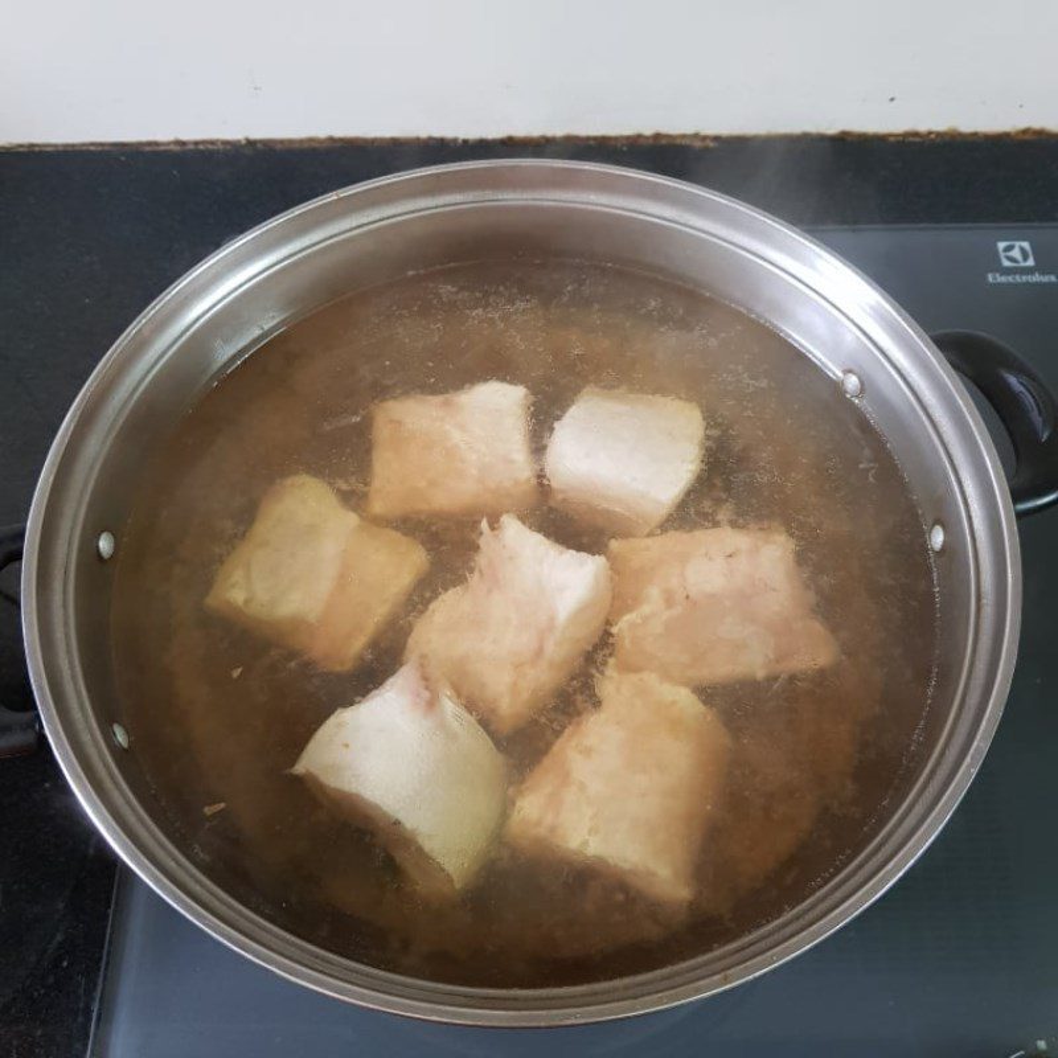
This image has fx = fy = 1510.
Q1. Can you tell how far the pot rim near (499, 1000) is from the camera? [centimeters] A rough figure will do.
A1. 46 cm.

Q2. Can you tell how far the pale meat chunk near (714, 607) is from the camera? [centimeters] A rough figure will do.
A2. 55 cm.

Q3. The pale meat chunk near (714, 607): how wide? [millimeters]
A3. 79 mm.

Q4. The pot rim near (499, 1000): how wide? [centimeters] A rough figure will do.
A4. 30 cm.

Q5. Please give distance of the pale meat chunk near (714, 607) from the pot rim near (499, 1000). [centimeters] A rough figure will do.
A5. 16 cm.

